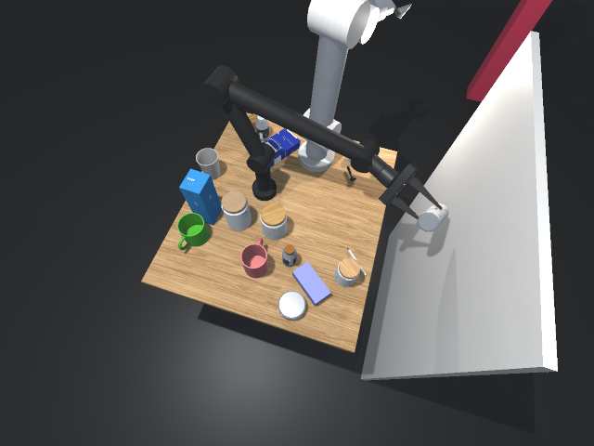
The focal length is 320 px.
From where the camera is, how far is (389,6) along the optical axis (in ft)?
3.519

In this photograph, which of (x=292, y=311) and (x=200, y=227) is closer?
(x=292, y=311)

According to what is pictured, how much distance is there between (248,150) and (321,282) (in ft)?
1.516

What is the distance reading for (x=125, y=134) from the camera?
220.8 cm

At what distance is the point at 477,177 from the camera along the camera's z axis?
0.870 metres

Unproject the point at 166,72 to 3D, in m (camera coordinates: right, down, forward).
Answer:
(-1.017, -1.169, 2.493)

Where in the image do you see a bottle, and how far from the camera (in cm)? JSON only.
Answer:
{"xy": [262, 128], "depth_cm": 122.7}

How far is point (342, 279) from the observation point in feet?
3.192

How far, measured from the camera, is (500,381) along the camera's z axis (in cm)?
157.9

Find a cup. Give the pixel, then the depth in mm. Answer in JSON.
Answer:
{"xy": [208, 159], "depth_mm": 1178}

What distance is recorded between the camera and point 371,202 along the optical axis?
3.864 ft

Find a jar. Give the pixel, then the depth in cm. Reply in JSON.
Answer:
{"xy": [347, 271], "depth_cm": 95.6}

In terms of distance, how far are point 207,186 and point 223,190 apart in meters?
0.213

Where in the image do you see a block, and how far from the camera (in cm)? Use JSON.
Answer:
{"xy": [311, 283], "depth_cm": 99.7}

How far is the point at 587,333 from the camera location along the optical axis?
1696 mm

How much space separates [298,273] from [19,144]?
2287 millimetres

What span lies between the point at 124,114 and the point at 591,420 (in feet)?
10.586

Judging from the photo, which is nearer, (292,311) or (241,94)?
(241,94)

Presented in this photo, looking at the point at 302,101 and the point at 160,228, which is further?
the point at 302,101

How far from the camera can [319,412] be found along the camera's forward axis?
1497 mm

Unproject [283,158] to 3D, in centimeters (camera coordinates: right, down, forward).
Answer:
(-5.3, -25.2, 125.0)
